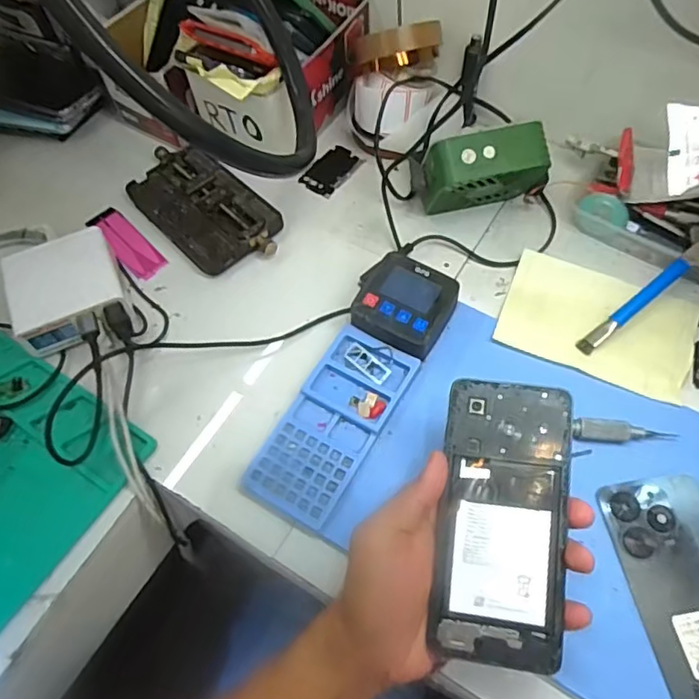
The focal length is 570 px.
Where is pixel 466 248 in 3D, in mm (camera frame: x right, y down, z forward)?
(108, -92, 522)

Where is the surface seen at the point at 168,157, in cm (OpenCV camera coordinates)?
(-18.1, -19.4, 58.0)

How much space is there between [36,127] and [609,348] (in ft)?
1.941

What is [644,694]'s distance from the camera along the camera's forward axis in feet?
1.129

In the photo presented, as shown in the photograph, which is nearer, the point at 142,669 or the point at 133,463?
the point at 133,463

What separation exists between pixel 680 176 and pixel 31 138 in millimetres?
604

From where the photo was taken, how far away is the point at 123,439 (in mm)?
436

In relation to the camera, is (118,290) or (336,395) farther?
(118,290)

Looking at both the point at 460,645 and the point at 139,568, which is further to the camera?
the point at 139,568

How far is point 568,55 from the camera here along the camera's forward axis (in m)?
0.504

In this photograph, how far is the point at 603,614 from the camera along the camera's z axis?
366 millimetres

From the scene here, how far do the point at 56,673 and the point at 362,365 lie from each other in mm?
331

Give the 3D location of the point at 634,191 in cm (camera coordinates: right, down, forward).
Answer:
(25.4, -14.1, 50.4)

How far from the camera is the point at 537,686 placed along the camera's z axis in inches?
13.96

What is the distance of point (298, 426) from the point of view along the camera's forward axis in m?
0.436

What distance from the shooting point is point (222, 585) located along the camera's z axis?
3.451 ft

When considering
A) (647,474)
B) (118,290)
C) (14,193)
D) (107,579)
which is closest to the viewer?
(647,474)

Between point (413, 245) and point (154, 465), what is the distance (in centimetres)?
28.3

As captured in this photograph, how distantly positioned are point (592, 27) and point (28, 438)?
0.575 meters

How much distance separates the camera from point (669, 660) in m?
0.350

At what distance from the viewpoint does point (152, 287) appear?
0.520m

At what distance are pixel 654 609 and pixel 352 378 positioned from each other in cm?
25.6

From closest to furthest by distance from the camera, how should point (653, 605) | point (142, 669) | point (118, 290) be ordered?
1. point (653, 605)
2. point (118, 290)
3. point (142, 669)
